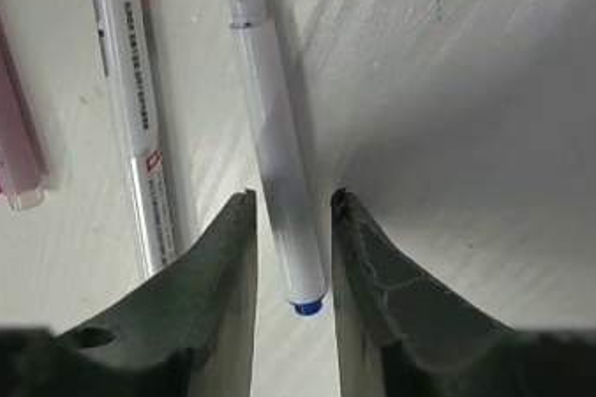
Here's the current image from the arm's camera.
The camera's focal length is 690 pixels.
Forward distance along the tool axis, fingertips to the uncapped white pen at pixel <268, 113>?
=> Approximately 0.012 m.
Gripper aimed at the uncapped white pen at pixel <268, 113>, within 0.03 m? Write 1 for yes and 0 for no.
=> 1
